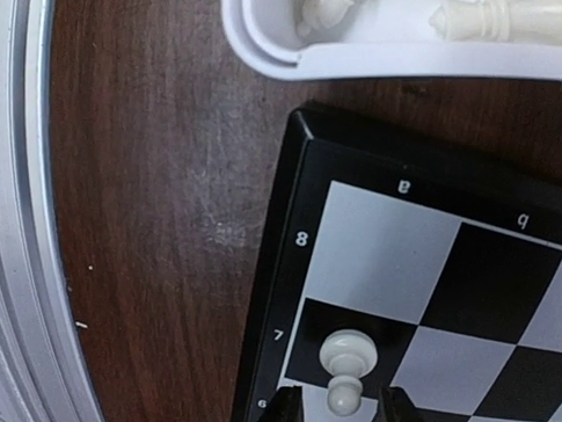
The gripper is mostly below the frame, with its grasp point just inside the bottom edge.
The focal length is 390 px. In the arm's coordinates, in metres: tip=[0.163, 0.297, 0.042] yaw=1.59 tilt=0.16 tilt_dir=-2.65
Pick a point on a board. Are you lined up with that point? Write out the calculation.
Board: pixel (530, 310)
Going straight down, the gripper lands at: (344, 370)
Error right in the image ≈ 0.051 m
Error up in the image ≈ 0.020 m
Image right, in the arm's axes = (cos(yaw), sin(yaw)) = (cos(1.59), sin(1.59)) = (-0.019, 1.000)
Image up, in the arm's axes = (-sin(yaw), cos(yaw)) = (-1.000, -0.019)
Move = error right · image right + error up · image up = 0.051 · (-0.019, 1.000) + 0.020 · (-1.000, -0.019) = (-0.021, 0.051) m
New position = tip + move = (0.163, 0.297) + (-0.021, 0.051) = (0.142, 0.348) m
Distance to move = √((-0.021)² + 0.051²) = 0.055 m
Lined up (within 0.02 m)? 0.055 ≥ 0.02, so no
